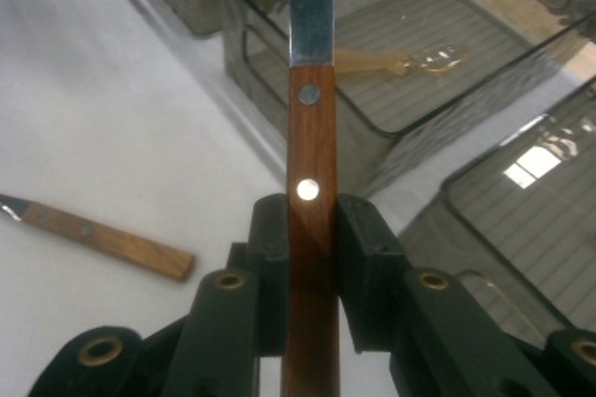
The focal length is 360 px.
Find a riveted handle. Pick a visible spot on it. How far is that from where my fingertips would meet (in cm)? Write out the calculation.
Where the fingertips would meet: pixel (307, 219), depth ~ 11.2 cm
Riveted handle: pixel (144, 252), depth ~ 19.6 cm
Ahead = object depth - fingertip depth = 19.6 - 11.2 = 8.4 cm
Right of the fingertips ~ -8.2 cm
Down from the fingertips ~ 2.3 cm
Total distance = sqrt(ahead**2 + right**2 + down**2) = sqrt(8.4**2 + (-8.2)**2 + 2.3**2) = 12.0 cm
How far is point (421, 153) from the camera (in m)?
0.23
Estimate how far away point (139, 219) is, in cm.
21.6
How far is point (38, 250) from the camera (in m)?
0.20
